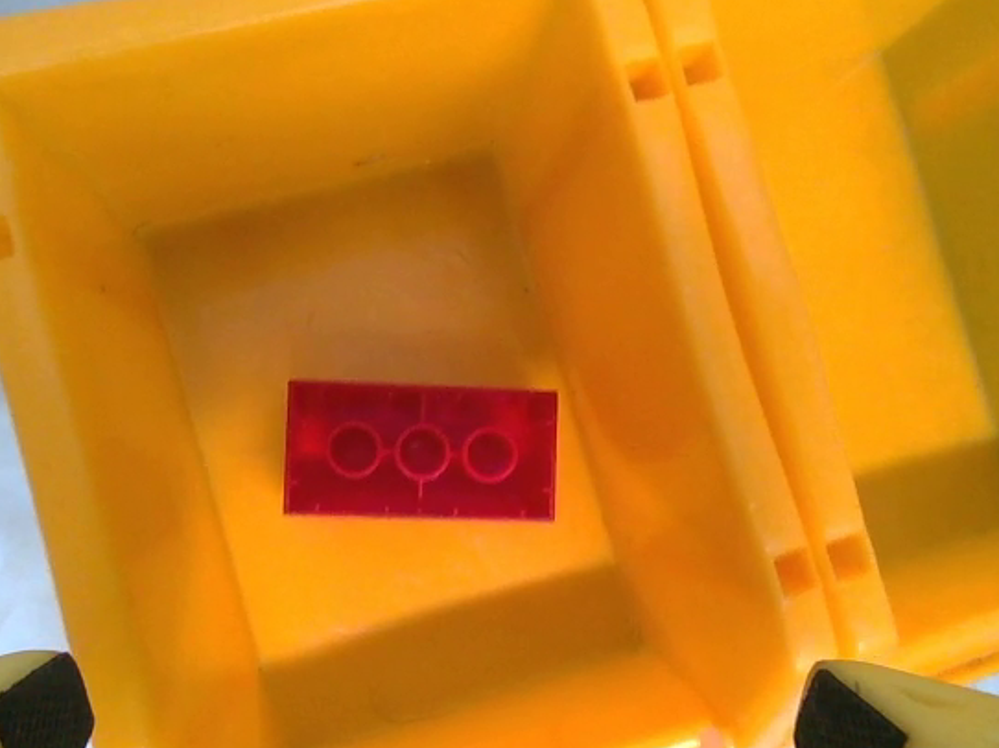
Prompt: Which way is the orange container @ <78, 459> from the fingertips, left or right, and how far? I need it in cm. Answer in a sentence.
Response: The side-to-side move that centers the gripper on the orange container @ <78, 459> is 5.7 cm to the left.

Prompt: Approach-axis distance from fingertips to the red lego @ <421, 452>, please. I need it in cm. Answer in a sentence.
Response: Along where the gripper points, the separation between its tips and the red lego @ <421, 452> is 8.4 cm.

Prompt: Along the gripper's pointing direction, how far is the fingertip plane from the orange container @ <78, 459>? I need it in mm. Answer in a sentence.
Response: Counting only the direction the gripper points, the orange container @ <78, 459> is ahead of the jaw tips by 31 mm.

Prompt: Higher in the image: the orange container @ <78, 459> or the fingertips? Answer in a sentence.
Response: In the image, the orange container @ <78, 459> appears higher than the fingertips.

